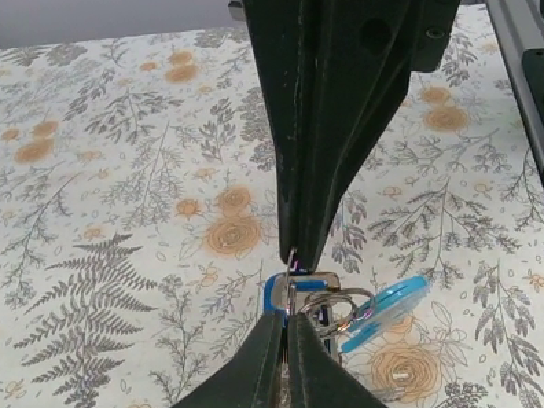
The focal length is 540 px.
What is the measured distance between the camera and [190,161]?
19.59 inches

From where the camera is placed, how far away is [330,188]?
0.161 meters

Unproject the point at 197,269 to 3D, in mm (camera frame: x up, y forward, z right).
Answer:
(-49, 395, -55)

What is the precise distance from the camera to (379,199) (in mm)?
417

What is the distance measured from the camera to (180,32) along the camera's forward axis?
2.344 feet

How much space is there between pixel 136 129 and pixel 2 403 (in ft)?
0.982

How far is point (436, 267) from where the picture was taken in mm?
357

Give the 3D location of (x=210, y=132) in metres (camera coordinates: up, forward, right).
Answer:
(0.068, 0.527, -0.058)

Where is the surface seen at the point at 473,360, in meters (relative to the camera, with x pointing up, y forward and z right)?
(-0.092, 0.301, 0.118)

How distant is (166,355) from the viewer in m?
0.342

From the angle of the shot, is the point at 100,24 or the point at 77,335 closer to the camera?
the point at 77,335

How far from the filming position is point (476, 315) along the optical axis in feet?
1.060

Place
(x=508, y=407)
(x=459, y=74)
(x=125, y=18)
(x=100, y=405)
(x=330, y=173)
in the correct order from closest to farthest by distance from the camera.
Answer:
(x=330, y=173) → (x=508, y=407) → (x=100, y=405) → (x=459, y=74) → (x=125, y=18)

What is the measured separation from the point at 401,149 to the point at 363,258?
129 millimetres

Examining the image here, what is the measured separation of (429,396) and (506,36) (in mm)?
429

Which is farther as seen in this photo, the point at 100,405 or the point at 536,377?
the point at 100,405

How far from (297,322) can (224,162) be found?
365 mm

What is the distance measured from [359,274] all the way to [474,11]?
1.359ft

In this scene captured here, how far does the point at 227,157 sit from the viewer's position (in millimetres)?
493

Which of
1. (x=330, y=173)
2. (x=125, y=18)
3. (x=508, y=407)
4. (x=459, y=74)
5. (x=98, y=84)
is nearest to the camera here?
(x=330, y=173)

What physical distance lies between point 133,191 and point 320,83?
0.359m

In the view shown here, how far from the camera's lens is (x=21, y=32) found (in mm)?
821

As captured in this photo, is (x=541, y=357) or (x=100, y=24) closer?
(x=541, y=357)
